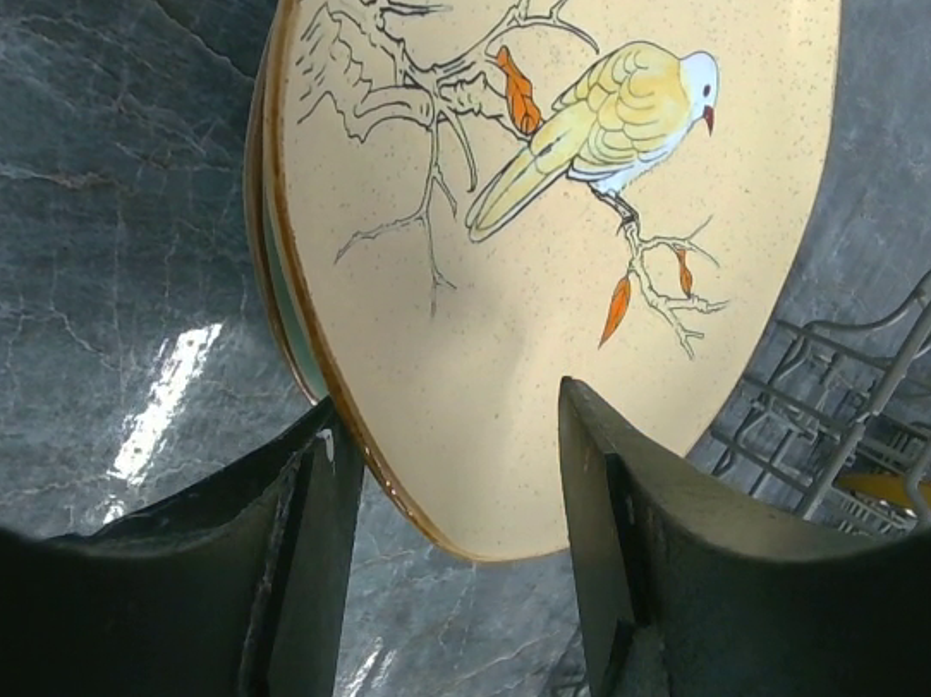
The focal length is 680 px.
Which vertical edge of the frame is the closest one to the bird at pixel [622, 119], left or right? right
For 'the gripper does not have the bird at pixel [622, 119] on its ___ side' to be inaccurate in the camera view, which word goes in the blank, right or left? right
